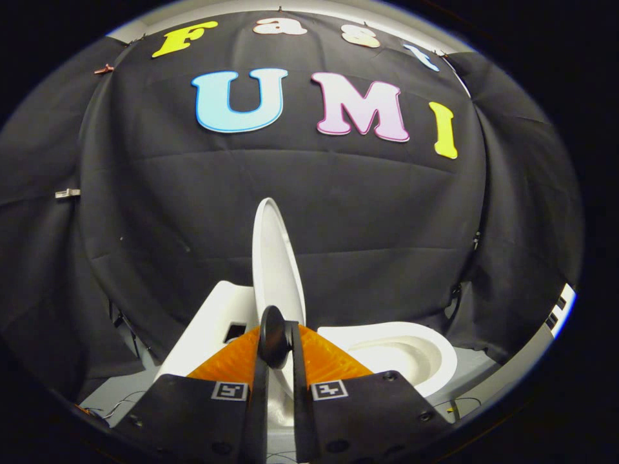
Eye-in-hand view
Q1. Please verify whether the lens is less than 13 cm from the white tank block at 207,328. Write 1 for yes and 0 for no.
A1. 0

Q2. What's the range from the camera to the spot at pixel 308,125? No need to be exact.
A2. 62 cm.

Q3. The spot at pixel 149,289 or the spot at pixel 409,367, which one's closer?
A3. The spot at pixel 409,367.

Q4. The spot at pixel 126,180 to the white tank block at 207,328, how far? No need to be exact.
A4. 66 cm.

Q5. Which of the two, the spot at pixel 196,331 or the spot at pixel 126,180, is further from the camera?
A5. The spot at pixel 126,180.

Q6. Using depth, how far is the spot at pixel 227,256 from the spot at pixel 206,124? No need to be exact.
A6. 51 cm.

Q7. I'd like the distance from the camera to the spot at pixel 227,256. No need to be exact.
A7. 66 cm.

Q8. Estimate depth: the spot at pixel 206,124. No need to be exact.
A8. 54 cm.

